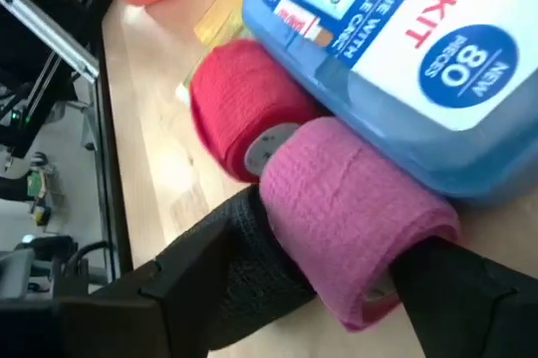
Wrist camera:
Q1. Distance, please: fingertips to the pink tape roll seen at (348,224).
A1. 1.0in

